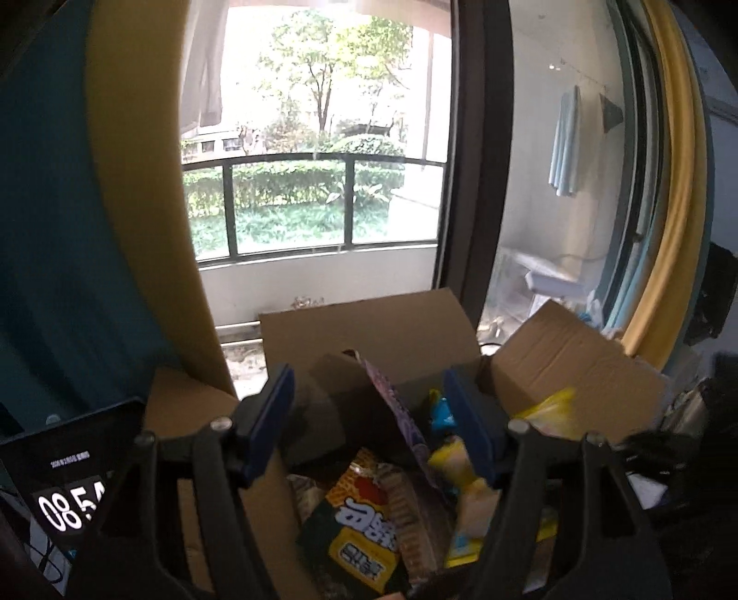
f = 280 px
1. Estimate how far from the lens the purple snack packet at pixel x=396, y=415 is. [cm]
22.3
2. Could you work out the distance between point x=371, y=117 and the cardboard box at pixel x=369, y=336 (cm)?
173.4
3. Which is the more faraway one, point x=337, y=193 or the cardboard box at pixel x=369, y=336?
point x=337, y=193
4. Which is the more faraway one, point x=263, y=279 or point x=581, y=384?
point x=263, y=279
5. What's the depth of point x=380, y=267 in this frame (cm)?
196.2
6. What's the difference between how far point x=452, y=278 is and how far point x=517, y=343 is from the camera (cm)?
8.9
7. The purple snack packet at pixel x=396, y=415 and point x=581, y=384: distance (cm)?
21.2
